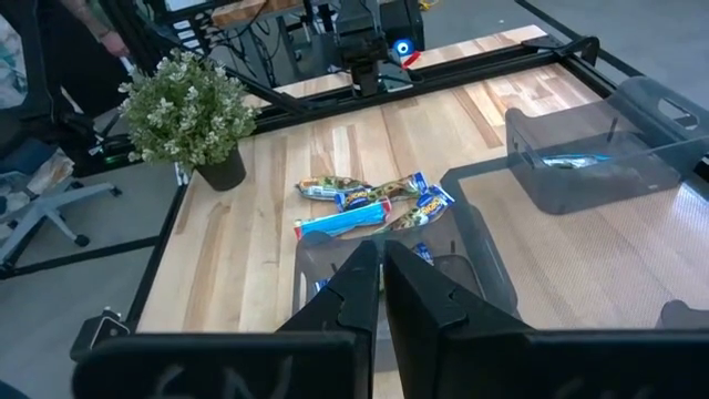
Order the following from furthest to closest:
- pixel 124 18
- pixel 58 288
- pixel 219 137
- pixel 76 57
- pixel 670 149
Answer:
pixel 76 57
pixel 58 288
pixel 124 18
pixel 219 137
pixel 670 149

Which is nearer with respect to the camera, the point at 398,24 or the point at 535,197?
the point at 535,197

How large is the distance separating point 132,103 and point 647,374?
58.7 centimetres

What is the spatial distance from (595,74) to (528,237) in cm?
37.5

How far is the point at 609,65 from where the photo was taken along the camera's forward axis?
207.9cm

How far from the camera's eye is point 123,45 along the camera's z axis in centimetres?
57.0

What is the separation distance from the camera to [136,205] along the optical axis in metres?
2.10

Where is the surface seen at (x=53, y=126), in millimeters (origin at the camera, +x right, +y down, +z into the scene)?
(-553, -129, 663)

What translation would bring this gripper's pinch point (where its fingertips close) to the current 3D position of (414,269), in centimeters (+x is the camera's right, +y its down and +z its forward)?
(0.4, -0.1, -2.5)

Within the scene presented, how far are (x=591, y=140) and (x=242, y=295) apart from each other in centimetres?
53.0

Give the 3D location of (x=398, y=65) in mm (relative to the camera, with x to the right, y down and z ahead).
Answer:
(92, -258, 713)

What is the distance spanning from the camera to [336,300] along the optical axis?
6.9 centimetres

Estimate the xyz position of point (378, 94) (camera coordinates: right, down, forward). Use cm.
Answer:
(5.1, -19.8, 70.2)

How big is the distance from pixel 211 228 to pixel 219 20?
126.8cm

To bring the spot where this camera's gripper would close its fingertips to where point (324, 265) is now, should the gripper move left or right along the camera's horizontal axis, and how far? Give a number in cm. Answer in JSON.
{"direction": "left", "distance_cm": 4.3}

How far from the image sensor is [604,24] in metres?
2.44

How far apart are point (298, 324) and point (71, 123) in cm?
82.6

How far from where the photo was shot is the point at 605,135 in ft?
1.69

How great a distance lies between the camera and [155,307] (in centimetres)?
47.1

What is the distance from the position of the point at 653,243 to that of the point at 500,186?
17.4cm

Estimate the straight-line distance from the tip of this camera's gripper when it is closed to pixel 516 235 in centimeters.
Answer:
37.3

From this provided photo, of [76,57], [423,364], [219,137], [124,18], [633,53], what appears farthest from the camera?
[76,57]

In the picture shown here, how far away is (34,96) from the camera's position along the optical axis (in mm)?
643

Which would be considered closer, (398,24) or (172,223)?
(172,223)

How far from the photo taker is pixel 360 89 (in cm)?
70.0

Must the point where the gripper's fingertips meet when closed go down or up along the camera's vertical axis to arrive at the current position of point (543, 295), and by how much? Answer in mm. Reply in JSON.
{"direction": "down", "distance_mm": 84}

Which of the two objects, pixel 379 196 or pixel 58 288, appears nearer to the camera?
pixel 379 196
